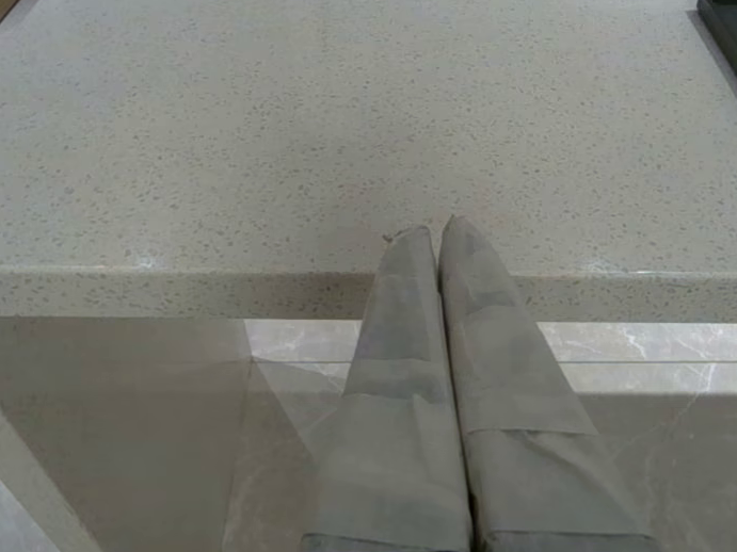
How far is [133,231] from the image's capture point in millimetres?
398

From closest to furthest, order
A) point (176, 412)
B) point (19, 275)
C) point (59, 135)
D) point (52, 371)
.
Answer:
point (19, 275) < point (59, 135) < point (52, 371) < point (176, 412)

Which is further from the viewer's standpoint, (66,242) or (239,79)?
(239,79)

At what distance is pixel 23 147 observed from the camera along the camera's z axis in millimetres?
455

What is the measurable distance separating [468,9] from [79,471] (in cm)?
53.2

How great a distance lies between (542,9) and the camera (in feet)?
1.982

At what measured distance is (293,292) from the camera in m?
0.387

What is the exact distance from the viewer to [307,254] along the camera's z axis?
386mm

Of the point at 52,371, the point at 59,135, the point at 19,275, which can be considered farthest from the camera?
the point at 52,371

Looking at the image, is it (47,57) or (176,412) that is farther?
(176,412)

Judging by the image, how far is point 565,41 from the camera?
1.849 ft

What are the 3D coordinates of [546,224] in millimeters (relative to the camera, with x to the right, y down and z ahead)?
(104, -30, 405)

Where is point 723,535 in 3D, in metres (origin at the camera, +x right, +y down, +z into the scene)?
(0.597, 0.437, 1.143)

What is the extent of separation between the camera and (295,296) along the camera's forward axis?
0.388m

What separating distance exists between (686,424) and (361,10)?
1034 mm

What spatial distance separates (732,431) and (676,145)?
1007 millimetres

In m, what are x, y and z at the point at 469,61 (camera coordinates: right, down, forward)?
(0.079, -0.167, 0.542)

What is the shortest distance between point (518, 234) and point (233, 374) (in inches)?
36.27

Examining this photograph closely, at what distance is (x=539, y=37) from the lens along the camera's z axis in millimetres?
567

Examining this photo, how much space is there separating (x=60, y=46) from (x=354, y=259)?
33.8 cm

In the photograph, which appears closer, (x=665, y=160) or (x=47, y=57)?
(x=665, y=160)

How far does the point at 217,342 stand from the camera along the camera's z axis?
1.114m

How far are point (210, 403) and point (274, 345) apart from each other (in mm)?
327
